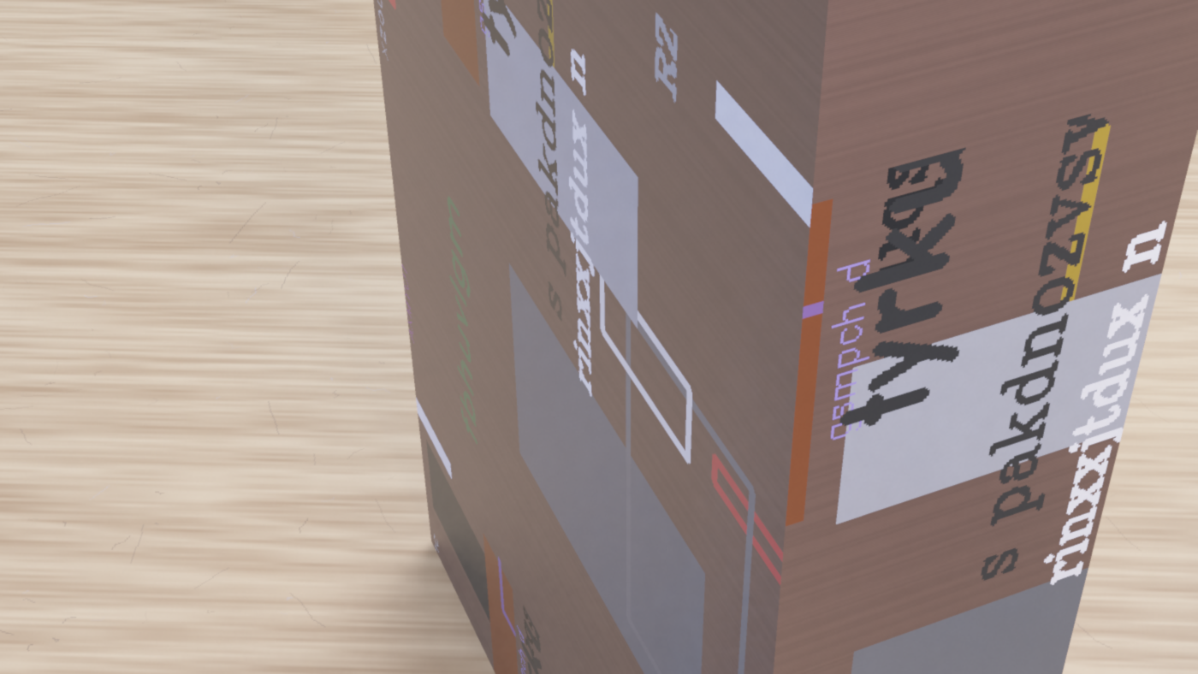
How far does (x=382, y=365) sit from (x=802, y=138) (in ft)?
1.205

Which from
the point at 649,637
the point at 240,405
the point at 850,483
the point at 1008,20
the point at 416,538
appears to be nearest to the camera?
the point at 1008,20

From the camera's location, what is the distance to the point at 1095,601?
18.91 inches

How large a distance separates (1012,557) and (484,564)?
194 mm

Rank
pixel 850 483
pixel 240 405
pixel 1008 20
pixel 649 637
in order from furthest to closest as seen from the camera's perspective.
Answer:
pixel 240 405, pixel 649 637, pixel 850 483, pixel 1008 20

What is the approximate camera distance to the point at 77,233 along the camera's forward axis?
0.612 m

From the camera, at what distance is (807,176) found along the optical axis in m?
0.205

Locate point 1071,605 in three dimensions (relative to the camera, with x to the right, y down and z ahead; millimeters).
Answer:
(76, 43, 283)

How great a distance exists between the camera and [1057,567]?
10.82 inches

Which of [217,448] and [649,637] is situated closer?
[649,637]

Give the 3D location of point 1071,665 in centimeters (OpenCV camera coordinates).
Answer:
(12.4, 8.6, 46.4)

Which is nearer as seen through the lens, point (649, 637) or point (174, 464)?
point (649, 637)

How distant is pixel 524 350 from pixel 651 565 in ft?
0.196

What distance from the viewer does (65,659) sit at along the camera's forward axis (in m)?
0.469

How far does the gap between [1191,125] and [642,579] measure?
131mm

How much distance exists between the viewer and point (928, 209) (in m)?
0.214

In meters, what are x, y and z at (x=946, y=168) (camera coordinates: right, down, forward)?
(0.041, -0.020, 0.211)

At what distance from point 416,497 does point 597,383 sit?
218mm

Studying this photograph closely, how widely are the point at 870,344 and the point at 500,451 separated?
0.575ft

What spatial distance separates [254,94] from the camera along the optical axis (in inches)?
26.66

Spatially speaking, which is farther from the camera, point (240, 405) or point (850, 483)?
point (240, 405)

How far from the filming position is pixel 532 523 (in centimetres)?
37.9

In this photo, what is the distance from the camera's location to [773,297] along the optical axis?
223 millimetres
